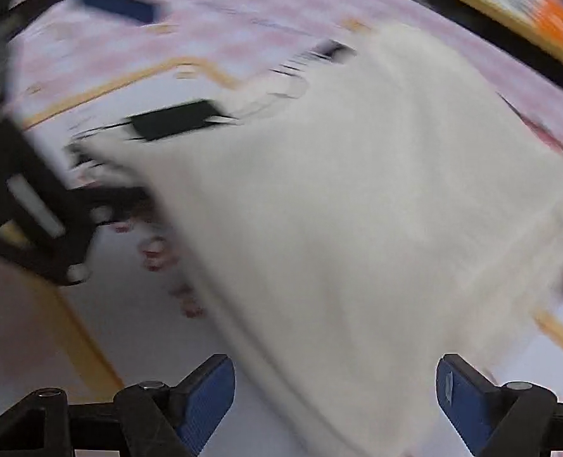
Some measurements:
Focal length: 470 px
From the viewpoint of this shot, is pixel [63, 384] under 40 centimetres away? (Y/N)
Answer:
Y.
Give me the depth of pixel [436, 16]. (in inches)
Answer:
19.8 inches.
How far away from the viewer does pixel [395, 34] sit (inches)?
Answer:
15.8 inches.
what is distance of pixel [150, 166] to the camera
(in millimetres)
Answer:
251 millimetres.
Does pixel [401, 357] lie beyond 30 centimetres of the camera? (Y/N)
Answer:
N.
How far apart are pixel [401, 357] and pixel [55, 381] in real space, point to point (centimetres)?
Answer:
15.1 centimetres.
